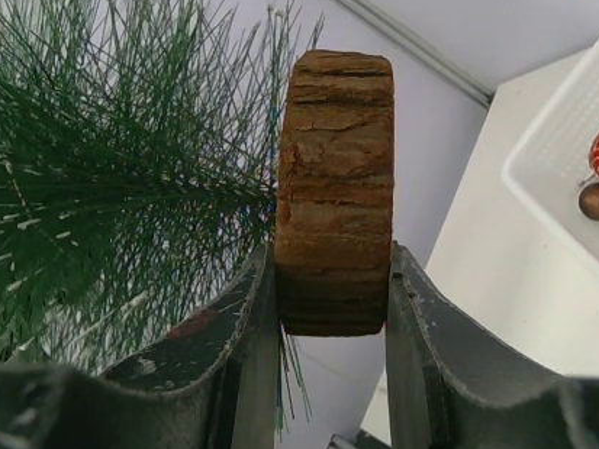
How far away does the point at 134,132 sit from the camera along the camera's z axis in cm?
16.1

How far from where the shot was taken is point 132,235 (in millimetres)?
165

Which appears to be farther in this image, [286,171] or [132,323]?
[132,323]

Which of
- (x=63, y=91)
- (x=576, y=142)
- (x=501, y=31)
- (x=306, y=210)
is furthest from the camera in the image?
(x=501, y=31)

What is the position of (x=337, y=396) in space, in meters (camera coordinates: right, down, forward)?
(0.068, 0.301, 1.021)

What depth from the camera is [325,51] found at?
14.0cm

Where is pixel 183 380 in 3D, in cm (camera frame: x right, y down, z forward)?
(-1.4, 1.9, 7.1)

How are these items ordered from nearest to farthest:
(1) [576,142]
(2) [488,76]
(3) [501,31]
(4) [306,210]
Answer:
1. (4) [306,210]
2. (1) [576,142]
3. (3) [501,31]
4. (2) [488,76]

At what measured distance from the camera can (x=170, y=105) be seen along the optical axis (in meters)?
0.162

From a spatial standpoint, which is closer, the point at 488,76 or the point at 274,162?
the point at 274,162

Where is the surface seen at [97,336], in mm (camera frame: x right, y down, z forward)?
(-56, 31, 167)

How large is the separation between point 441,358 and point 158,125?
0.112 meters

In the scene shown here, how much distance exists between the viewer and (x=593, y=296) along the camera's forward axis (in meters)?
0.645

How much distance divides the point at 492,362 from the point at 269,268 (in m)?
0.059

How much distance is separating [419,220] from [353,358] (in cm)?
29.3

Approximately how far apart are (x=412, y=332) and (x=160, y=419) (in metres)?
0.053

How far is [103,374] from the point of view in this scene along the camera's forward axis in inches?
2.88

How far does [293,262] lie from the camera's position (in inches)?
4.93

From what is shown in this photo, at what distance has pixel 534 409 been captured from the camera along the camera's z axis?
4.0cm

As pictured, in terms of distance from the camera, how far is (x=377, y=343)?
1044mm

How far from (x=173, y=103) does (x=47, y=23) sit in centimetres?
3.9

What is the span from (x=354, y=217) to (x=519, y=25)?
3.101 feet

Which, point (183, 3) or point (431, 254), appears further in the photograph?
point (431, 254)
